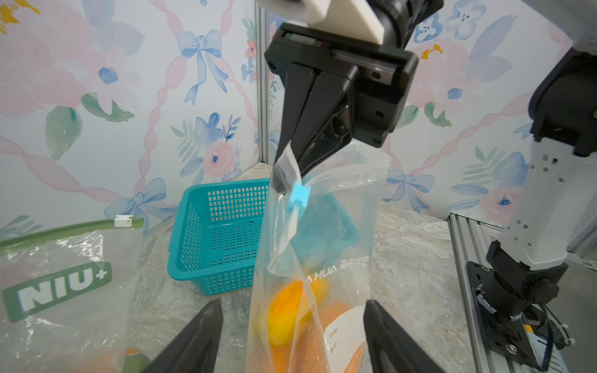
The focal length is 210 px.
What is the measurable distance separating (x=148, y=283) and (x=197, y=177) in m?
0.321

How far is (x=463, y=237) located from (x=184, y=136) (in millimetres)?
824

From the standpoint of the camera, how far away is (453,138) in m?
0.594

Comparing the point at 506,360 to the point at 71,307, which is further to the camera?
the point at 506,360

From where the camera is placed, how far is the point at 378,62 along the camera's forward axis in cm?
12.9

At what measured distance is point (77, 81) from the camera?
1.204ft

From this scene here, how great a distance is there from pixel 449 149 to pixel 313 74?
0.649m

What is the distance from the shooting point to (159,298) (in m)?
0.393

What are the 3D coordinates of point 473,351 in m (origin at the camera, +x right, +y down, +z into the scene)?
(0.317, 0.267, 0.367)

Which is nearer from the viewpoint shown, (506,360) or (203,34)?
(506,360)

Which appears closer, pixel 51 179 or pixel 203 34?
pixel 51 179

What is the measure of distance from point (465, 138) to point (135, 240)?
30.10 inches

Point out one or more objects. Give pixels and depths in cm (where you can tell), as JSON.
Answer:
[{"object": "teal basket", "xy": [219, 232], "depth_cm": 54.7}, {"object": "blue slider", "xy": [298, 195]}]

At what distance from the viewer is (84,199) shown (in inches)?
16.51

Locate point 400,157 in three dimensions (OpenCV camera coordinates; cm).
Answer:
(34.6, -10.0, 68.2)

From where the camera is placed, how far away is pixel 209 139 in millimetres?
655

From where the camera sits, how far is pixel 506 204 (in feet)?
1.969

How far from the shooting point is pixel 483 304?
0.417m
